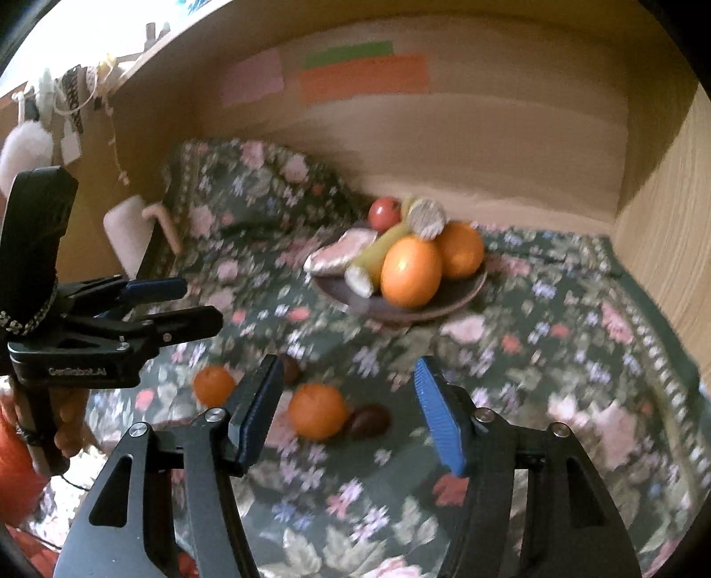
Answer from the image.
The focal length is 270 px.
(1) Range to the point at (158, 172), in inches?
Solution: 15.2
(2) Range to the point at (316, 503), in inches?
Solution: 4.9
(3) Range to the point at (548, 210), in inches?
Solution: 12.7
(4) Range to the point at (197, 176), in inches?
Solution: 14.2
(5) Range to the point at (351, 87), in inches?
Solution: 13.0
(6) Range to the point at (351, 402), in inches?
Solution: 7.2
